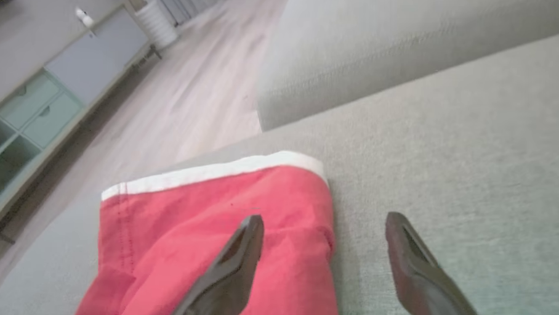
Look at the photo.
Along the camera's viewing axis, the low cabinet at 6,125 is 1903mm out.
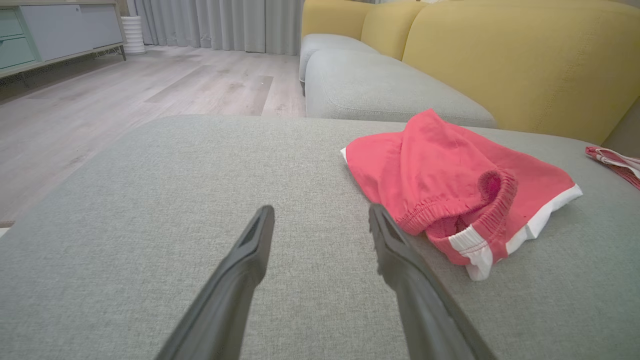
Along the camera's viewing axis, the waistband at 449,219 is 207mm out.
